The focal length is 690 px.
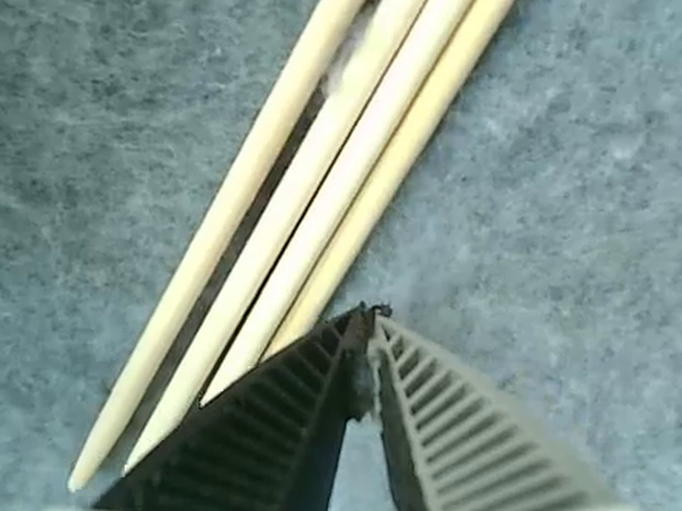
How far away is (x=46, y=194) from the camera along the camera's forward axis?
4.88 inches

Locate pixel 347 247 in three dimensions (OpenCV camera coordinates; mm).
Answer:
(1, -1, 122)

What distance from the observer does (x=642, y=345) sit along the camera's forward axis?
0.436ft

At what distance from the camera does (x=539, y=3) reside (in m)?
0.10

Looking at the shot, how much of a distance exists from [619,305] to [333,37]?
0.238 ft

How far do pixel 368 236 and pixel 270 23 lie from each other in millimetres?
40

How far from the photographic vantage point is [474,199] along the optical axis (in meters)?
0.12

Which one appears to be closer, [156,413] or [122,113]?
[122,113]

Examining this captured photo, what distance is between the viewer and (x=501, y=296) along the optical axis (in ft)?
0.42

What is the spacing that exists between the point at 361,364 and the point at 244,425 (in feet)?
0.10

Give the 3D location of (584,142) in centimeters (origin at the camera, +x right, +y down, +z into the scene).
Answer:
(4.0, -1.9, 11.2)

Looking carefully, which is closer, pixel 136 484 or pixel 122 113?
pixel 136 484

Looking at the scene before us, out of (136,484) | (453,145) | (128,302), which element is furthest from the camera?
(128,302)

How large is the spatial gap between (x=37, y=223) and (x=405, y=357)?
6.9 centimetres

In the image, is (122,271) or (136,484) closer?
(136,484)

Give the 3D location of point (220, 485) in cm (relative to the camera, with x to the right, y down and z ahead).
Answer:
(-1.5, 2.9, 9.0)

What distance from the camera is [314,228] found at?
120 millimetres

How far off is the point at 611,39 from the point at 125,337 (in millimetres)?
103

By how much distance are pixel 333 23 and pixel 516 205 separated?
0.144 ft

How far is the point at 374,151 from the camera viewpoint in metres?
0.11

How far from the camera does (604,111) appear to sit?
109 mm

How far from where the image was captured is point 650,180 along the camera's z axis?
0.12 meters

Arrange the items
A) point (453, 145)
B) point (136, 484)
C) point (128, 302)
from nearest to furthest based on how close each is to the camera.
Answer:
point (136, 484), point (453, 145), point (128, 302)
